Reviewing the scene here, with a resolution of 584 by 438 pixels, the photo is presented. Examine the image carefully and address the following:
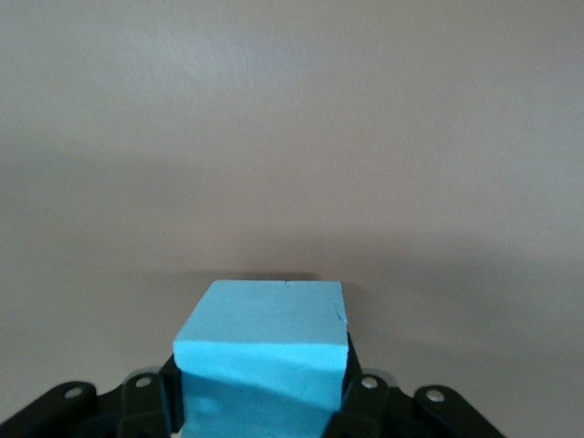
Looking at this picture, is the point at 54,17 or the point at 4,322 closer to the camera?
the point at 54,17

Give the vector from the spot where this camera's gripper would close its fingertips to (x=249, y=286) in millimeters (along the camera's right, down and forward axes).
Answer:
(-11, -28, 6)

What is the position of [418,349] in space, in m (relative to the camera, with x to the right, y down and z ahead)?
(0.068, 0.071, 0.192)

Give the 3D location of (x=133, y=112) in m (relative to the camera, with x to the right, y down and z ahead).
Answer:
(-0.084, -0.056, 0.183)

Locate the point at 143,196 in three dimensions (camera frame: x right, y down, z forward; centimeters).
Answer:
(-8.1, -1.3, 19.0)

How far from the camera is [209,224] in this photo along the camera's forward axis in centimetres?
18.9

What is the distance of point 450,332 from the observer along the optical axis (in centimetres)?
18.9

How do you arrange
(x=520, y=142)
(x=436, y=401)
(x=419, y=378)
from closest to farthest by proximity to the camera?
(x=436, y=401) < (x=520, y=142) < (x=419, y=378)

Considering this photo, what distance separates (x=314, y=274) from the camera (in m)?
0.19

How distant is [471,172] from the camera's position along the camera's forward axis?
0.17m

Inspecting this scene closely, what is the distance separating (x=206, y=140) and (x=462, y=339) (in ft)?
0.56

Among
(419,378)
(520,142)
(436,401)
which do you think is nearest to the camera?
(436,401)

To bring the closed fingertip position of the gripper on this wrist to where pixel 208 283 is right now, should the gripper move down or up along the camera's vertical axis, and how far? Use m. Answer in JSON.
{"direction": "up", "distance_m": 0.025}

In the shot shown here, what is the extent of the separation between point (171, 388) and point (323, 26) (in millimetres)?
168

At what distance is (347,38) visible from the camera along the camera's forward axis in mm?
170

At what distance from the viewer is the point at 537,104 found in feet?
0.55

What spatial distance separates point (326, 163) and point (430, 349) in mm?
115

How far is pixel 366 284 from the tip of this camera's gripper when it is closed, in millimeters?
61

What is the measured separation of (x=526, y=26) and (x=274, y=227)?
0.504 feet

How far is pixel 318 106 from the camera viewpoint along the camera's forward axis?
17.6 cm

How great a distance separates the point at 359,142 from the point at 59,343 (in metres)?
0.21

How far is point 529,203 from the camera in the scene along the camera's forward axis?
175 millimetres

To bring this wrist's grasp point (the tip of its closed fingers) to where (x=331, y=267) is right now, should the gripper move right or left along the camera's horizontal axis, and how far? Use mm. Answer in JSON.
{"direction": "right", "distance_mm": 31}

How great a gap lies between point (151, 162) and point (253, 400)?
0.13m

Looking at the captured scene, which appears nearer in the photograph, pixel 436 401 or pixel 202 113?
pixel 436 401

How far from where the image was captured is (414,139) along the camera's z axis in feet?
0.57

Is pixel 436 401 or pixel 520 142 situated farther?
pixel 520 142
